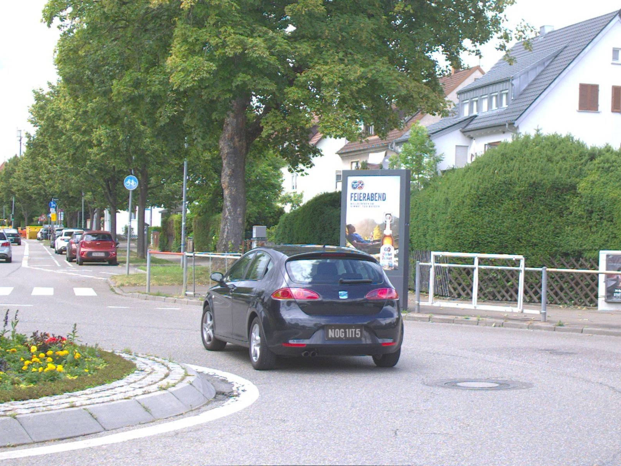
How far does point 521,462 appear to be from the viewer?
30.9ft

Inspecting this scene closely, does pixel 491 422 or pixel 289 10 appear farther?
pixel 289 10

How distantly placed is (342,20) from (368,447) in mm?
26641

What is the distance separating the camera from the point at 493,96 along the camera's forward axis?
67.8m

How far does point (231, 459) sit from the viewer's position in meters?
9.18

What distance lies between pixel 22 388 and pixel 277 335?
4050 millimetres

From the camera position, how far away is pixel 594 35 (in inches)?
2535

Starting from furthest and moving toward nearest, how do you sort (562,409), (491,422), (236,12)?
(236,12), (562,409), (491,422)

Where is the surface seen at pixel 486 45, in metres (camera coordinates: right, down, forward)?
(5.15, -5.43, 38.82)

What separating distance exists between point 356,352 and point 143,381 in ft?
9.49

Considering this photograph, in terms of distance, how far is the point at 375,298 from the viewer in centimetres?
1476

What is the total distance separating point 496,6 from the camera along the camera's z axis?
37.7 m

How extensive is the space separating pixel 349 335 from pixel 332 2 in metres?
21.6

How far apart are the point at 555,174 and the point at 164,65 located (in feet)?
54.4

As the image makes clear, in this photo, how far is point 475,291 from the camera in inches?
1065

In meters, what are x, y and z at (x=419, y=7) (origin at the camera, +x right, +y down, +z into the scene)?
(3.01, -6.19, 36.79)

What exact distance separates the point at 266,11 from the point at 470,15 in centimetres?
605

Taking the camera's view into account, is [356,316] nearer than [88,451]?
No

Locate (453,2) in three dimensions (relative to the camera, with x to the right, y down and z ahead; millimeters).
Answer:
(3911, -6263, 36456)

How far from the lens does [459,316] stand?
23.9 meters

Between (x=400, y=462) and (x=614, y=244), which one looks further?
(x=614, y=244)

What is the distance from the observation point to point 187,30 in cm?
3510

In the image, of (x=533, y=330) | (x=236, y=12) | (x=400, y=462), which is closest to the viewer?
(x=400, y=462)
